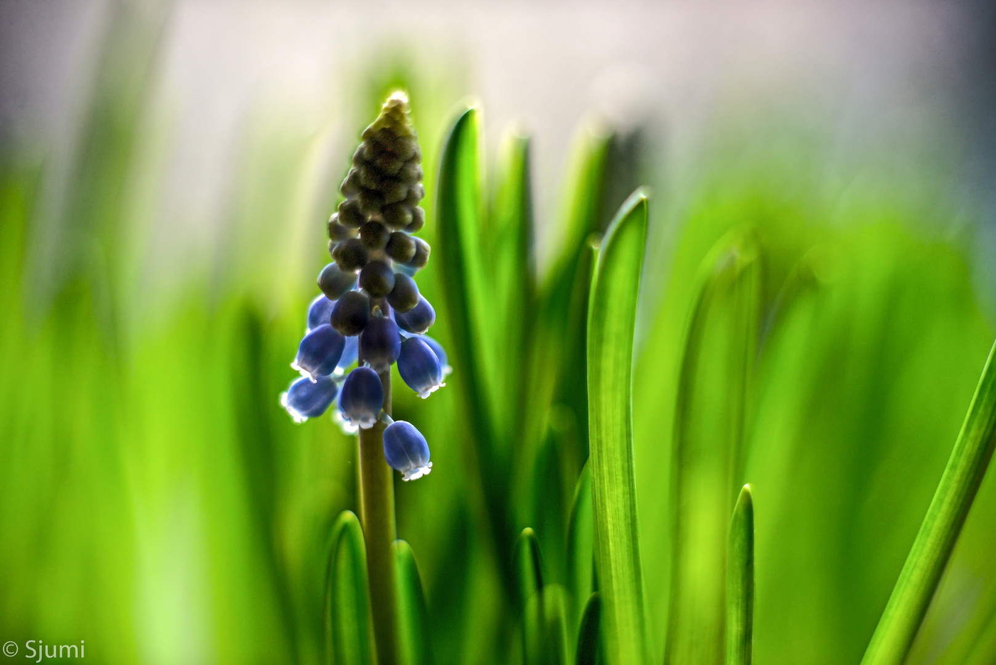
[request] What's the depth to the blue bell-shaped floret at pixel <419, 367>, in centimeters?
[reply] 7.4 centimeters
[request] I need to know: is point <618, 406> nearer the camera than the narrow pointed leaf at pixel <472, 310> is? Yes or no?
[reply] Yes
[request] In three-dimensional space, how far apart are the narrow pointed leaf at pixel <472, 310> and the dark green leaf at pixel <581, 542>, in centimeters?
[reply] 2.6 centimeters
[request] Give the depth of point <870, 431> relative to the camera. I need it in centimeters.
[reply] 11.2 centimeters
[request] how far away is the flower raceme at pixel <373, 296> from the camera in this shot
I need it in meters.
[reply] 0.071 meters
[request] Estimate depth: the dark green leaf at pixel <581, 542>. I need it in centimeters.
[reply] 8.7 centimeters
